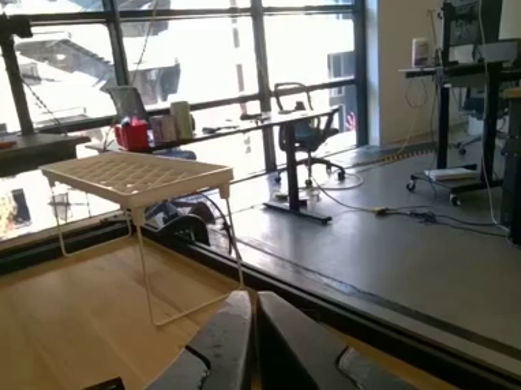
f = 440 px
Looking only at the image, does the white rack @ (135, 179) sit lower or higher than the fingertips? higher
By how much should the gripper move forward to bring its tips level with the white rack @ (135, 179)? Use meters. 0.427 meters
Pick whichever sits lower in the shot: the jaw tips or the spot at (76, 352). the spot at (76, 352)
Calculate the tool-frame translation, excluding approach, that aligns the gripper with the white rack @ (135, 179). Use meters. 0.111 meters to the left / 0.069 meters down
